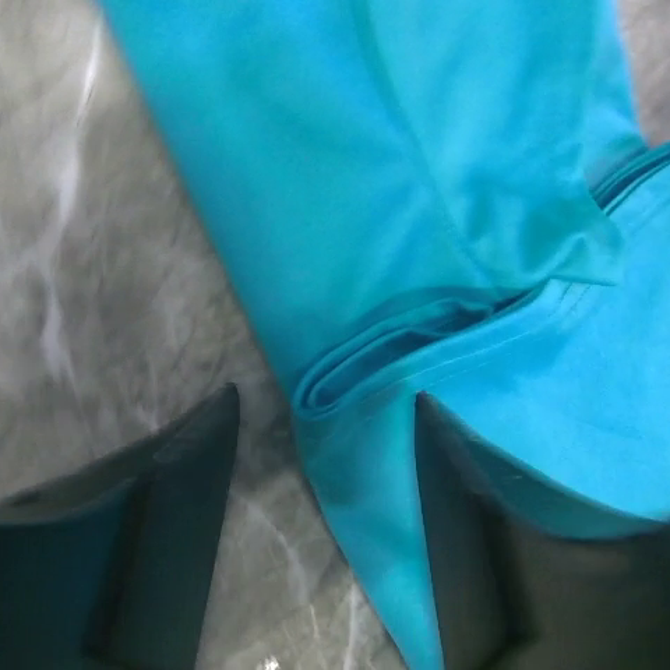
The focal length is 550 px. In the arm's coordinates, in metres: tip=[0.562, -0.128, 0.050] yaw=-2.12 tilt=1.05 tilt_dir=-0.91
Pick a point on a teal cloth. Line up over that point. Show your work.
Teal cloth: at (443, 215)
Where the gripper would land: (292, 400)
Offset right in the picture ≈ 0.047 m
Offset up in the picture ≈ 0.061 m
Picture right, in the arm's axes = (cos(yaw), sin(yaw)) = (cos(-2.12), sin(-2.12)) = (-0.522, -0.853)
Picture up, in the arm's axes = (-sin(yaw), cos(yaw)) = (0.853, -0.522)
Move = offset right × picture right + offset up × picture up = 0.047 × (-0.522, -0.853) + 0.061 × (0.853, -0.522) = (0.027, -0.072) m
Goal = tip + move = (0.562, -0.128) + (0.027, -0.072) = (0.589, -0.200) m
Length of the move = √(0.027² + (-0.072)²) = 0.077 m
Already lined up (within 0.02 m)? 0.077 ≥ 0.02, so no
